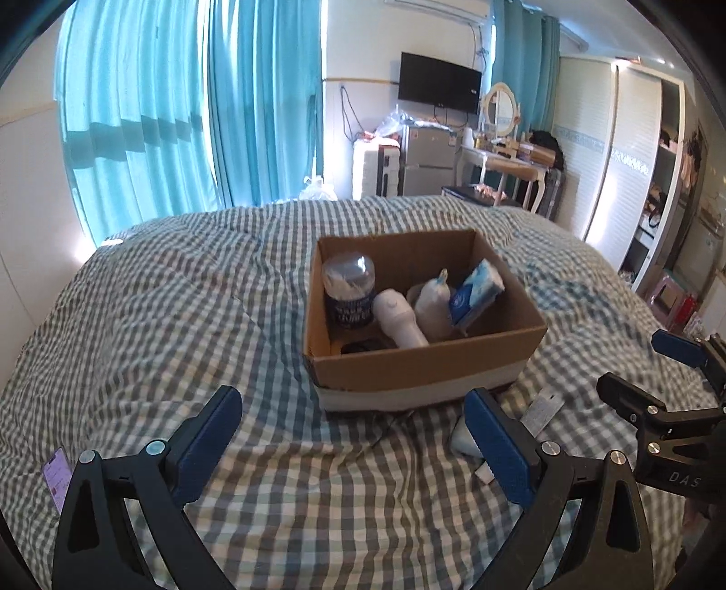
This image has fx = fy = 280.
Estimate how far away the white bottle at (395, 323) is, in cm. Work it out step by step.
Physical size ≈ 4.3 cm
Edge pixels: (382, 331), (414, 312)
Apparent size = √((414 - 382)² + (331 - 312)²) = 37 px
Depth = focal length × physical size / apparent size = 280 × 4.3 / 37 = 32.5 cm
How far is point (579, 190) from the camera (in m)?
1.763
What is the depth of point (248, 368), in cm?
29.2
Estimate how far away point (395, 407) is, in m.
0.253
